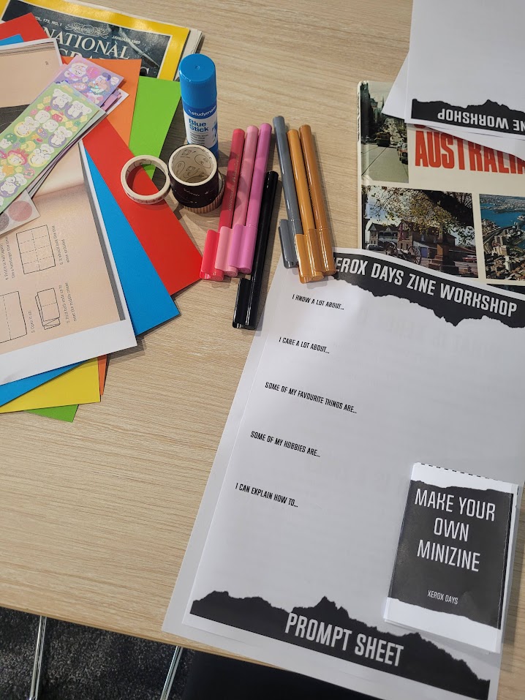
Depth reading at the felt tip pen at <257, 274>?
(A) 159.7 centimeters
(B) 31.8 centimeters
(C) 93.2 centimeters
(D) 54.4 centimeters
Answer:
D
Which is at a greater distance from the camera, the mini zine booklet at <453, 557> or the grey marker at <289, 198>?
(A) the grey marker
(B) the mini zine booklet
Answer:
A
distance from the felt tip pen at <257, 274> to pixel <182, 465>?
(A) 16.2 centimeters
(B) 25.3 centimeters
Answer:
A
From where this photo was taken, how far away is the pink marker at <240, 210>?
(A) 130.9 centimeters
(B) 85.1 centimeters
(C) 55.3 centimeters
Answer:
C
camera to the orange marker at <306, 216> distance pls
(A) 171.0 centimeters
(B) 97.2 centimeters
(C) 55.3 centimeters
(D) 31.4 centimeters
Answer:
C
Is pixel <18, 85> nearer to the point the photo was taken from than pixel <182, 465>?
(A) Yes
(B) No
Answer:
B
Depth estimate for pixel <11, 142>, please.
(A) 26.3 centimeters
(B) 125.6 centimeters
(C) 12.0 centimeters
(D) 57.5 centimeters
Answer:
D
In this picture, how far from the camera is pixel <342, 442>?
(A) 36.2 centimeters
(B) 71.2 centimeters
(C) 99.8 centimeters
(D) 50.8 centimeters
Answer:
D
